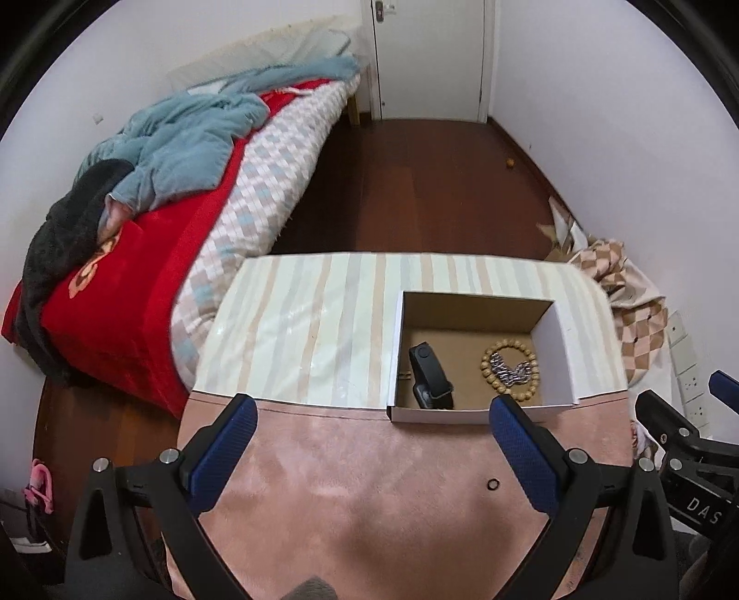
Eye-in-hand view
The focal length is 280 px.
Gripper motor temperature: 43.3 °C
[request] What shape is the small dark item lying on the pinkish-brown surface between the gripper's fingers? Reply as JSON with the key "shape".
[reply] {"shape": "ring"}
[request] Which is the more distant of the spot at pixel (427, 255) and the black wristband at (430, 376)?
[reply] spot at pixel (427, 255)
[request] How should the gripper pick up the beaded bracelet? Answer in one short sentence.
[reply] Pinch the beads gently from above and lift slowly so the string doesn't snap.
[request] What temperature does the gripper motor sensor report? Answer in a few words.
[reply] 43.3 °C
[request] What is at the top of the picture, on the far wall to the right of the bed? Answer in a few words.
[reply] A white door
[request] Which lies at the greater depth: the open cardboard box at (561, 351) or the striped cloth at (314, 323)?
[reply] striped cloth
